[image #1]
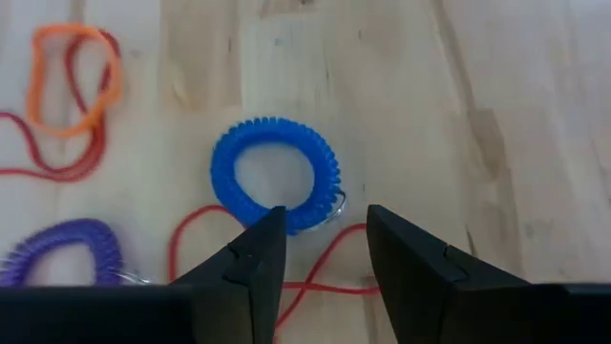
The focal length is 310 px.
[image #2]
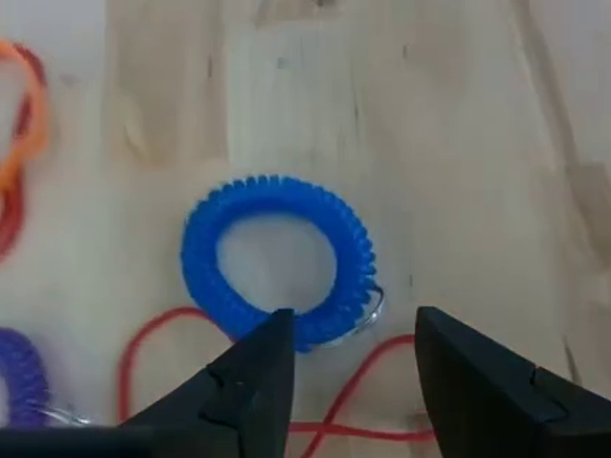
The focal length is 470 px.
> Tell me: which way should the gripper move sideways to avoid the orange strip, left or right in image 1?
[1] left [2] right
[2]
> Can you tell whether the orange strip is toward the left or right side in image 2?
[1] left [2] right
[1]
